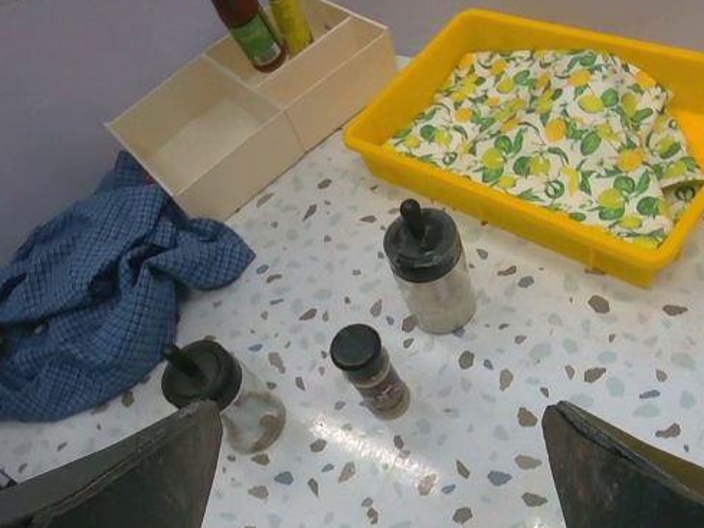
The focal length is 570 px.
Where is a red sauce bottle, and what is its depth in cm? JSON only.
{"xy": [259, 51], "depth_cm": 74.0}
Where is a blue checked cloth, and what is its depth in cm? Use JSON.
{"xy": [61, 328], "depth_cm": 61.2}
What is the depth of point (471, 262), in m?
0.572
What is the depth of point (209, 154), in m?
0.774
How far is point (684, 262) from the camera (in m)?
0.510
